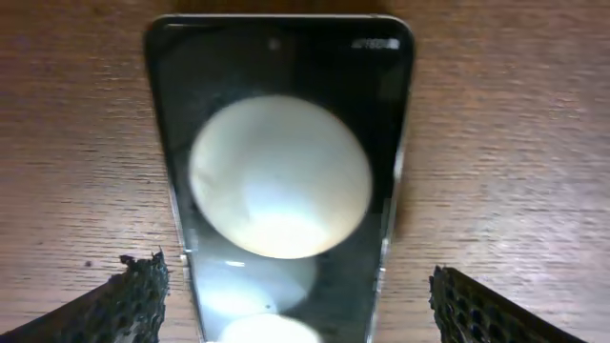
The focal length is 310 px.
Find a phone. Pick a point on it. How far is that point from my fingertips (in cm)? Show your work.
Where the fingertips would meet: at (302, 281), depth ≈ 9.5 cm
Phone: at (329, 293), depth ≈ 11.4 cm
Forward = object depth - fingertip depth = 11.4 - 9.5 = 1.9 cm
Right of the fingertips ≈ 1.0 cm
Down from the fingertips ≈ 1.1 cm
Distance = √(forward² + right² + down²) = √(1.9² + 1.0² + 1.1²) = 2.4 cm
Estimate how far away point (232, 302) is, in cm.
12.0
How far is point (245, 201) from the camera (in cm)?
9.4
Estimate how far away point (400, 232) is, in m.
0.110
